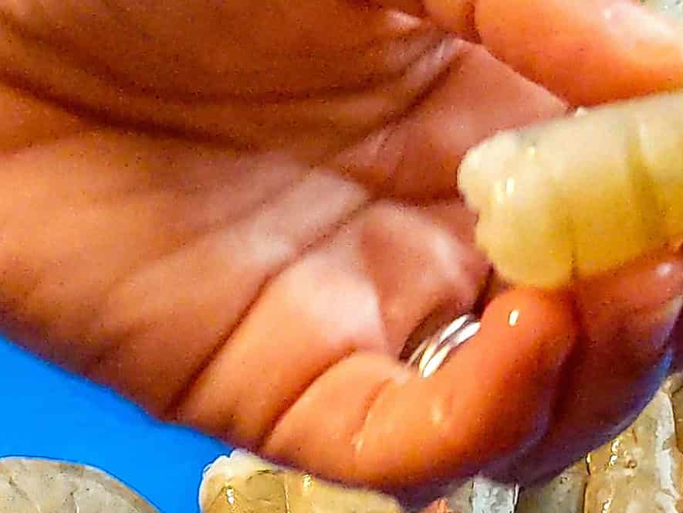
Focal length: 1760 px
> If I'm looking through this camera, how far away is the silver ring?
295 mm
